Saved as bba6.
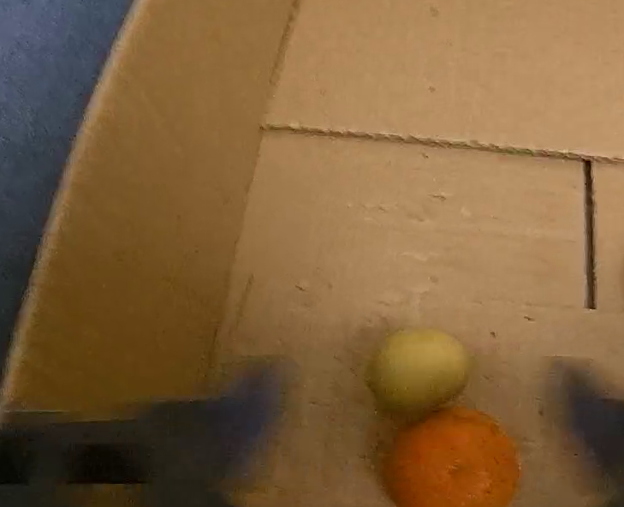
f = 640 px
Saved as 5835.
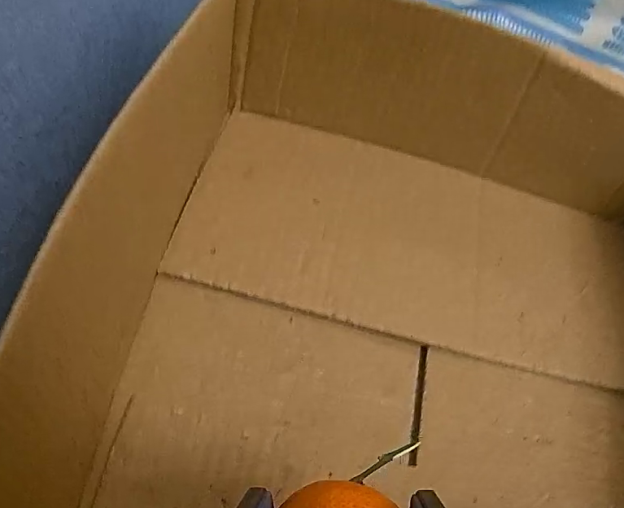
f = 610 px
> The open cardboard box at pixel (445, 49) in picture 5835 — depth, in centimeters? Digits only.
30.8
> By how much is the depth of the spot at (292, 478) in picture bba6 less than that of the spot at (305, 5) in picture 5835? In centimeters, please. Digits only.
9.8
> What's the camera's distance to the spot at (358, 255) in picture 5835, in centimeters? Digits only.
31.0
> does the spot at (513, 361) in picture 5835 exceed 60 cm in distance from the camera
nope
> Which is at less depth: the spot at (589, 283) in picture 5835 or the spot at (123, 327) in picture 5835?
spot at (123, 327) in picture 5835
